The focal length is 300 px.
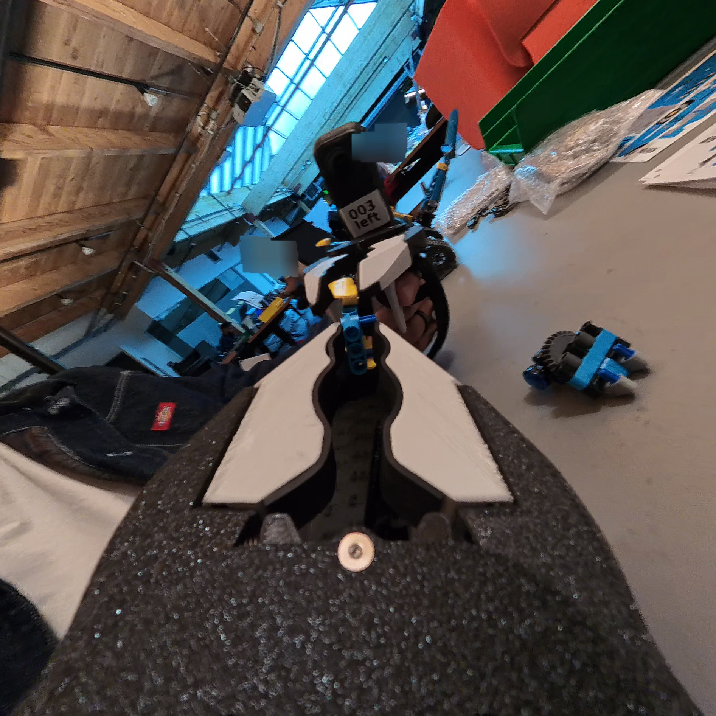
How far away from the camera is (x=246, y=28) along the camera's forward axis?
3.976 m

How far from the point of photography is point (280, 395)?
0.091 m

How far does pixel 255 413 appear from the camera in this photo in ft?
0.277

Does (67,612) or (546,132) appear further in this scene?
(546,132)

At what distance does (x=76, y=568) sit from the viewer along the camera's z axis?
11.23 inches

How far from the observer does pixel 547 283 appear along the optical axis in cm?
27.1

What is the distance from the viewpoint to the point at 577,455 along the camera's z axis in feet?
0.521

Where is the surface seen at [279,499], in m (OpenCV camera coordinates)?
(-0.016, 0.030, 0.064)

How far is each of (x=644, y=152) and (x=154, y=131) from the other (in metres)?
5.758

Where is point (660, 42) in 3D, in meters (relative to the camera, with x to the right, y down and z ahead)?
(0.350, -0.364, 0.348)

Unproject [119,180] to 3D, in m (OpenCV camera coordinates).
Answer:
(-3.370, -2.503, 4.335)

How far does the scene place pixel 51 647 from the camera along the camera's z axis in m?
0.243

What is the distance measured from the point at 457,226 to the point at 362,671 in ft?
2.009

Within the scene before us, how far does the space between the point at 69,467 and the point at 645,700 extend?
1.457 ft

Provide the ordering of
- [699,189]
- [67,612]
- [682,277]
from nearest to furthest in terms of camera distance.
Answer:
[682,277], [699,189], [67,612]

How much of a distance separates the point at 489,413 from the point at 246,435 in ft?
0.215

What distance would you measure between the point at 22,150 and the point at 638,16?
4.219 meters

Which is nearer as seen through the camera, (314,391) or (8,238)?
(314,391)

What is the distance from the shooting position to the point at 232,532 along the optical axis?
0.058 meters

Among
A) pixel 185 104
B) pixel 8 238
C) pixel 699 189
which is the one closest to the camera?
pixel 699 189

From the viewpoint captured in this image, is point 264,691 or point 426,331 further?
point 426,331

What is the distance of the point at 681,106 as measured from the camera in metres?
0.300

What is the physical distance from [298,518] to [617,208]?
358 millimetres
